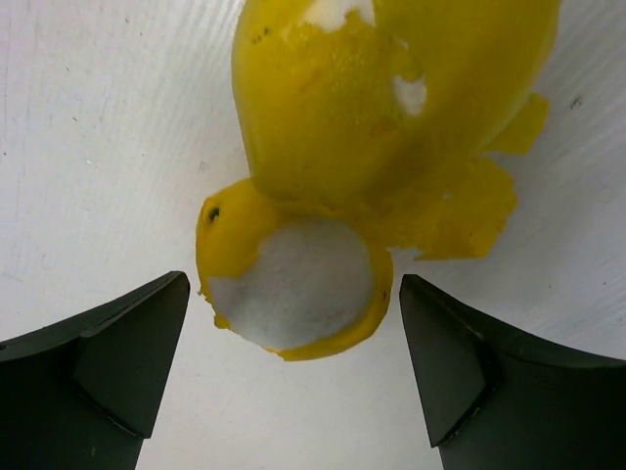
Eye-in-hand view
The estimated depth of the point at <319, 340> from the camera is 129mm.
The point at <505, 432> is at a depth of 71mm.
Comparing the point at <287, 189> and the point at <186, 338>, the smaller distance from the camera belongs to the point at <287, 189>.
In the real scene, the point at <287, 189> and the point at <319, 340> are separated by 57mm, point to point.
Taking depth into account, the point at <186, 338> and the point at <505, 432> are 197mm apart.
